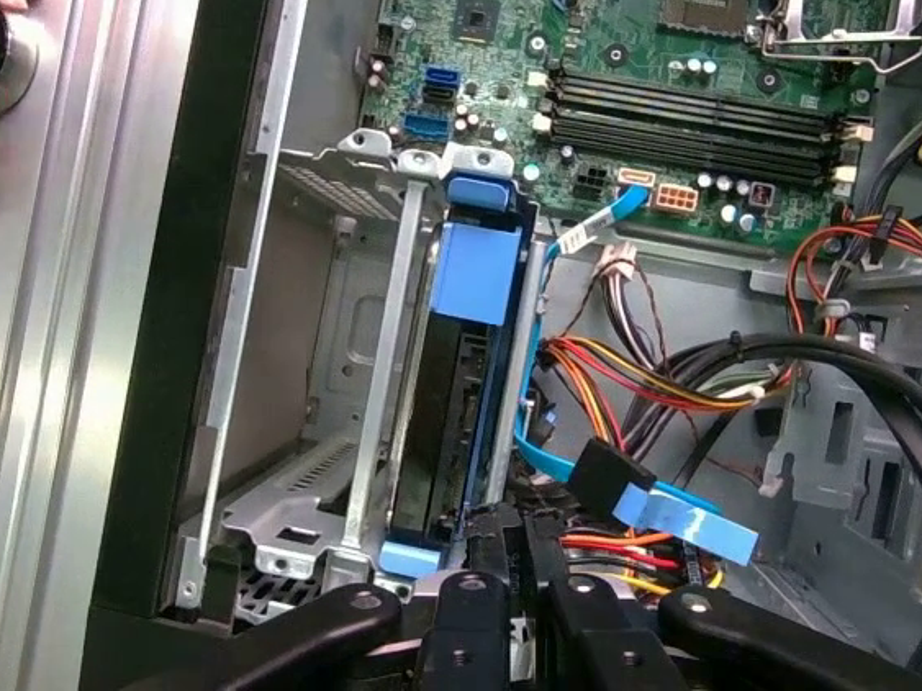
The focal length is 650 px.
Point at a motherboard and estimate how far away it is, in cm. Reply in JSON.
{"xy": [585, 40], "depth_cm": 32.2}
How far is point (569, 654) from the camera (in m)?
0.094
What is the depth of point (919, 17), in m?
0.285
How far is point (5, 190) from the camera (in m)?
0.362
